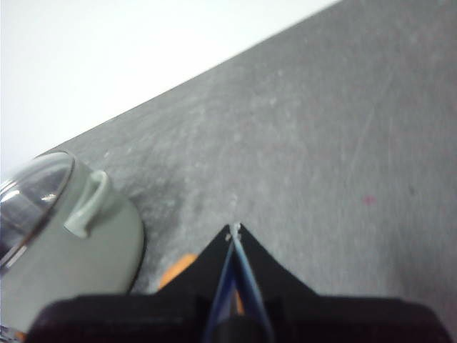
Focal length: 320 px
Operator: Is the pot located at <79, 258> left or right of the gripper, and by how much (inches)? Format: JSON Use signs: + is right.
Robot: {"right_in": -5.9}
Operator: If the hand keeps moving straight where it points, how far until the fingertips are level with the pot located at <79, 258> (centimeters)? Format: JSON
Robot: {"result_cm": 14.7}
